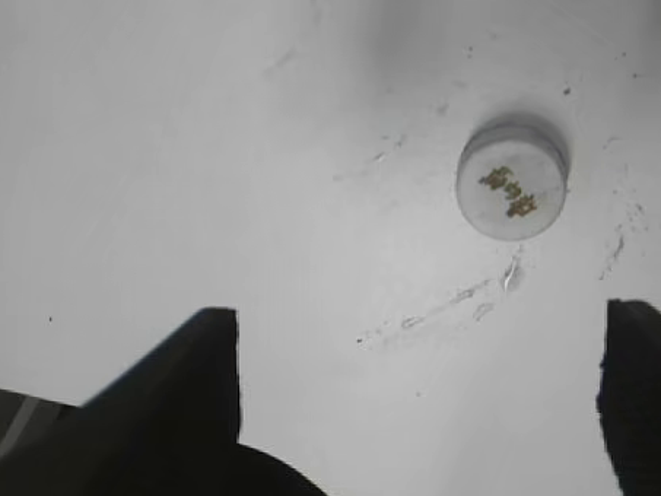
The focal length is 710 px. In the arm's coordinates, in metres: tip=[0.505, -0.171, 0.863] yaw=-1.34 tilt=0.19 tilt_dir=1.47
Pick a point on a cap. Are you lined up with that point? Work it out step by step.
Cap: at (512, 183)
Where the gripper would land: (466, 208)
Gap right in the image ≈ 0.012 m
Gap up in the image ≈ 0.007 m
Image right, in the arm's axes = (cos(yaw), sin(yaw)) = (cos(-1.34), sin(-1.34)) = (0.229, -0.973)
Image up, in the arm's axes = (-sin(yaw), cos(yaw)) = (0.973, 0.229)
Move = gap right × image right + gap up × image up = 0.012 × (0.229, -0.973) + 0.007 × (0.973, 0.229) = (0.010, -0.010) m
Goal = tip + move = (0.505, -0.171) + (0.010, -0.010) = (0.515, -0.181) m
Distance to move = √(0.010² + (-0.010)²) = 0.014 m
Lined up (within 0.02 m)? 0.014 < 0.02, so yes
